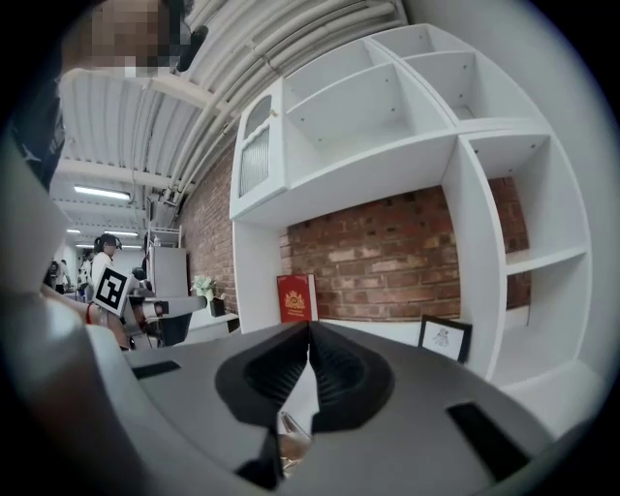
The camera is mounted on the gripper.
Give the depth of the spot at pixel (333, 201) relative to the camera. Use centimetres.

~47.7 centimetres

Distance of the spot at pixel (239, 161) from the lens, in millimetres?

~520 millimetres

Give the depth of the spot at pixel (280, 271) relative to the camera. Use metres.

~0.693 metres

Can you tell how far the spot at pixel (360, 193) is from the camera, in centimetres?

~42.3 centimetres

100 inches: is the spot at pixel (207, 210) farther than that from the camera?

no

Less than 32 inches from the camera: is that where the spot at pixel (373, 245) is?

yes

